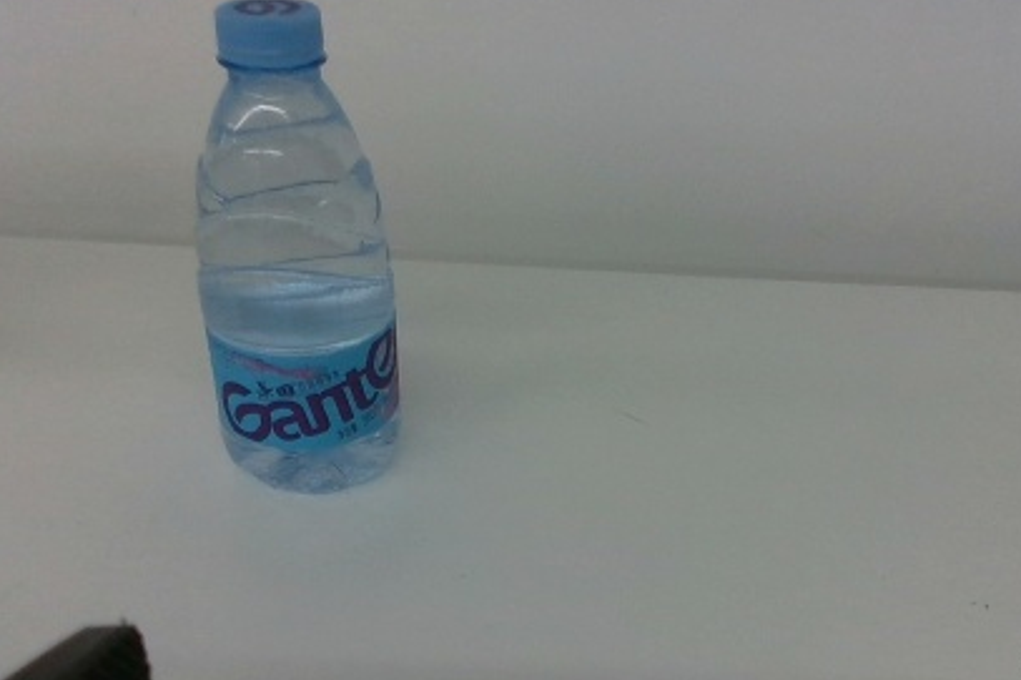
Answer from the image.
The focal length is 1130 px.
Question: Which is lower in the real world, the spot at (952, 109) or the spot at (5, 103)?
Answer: It's the spot at (5, 103).

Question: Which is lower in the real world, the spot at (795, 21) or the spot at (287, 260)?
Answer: The spot at (287, 260) is lower.

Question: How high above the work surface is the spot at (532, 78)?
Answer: Its height is 8.3 centimeters.

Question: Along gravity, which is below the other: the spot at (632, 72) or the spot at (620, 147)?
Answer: It's the spot at (620, 147).

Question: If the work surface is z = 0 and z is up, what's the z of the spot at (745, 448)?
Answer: Its height is 0.0 centimeters.

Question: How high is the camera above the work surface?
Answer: The camera is at 24.7 centimeters.

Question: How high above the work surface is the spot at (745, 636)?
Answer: Its height is 0.0 centimeters.

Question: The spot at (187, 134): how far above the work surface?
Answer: Its height is 4.2 centimeters.

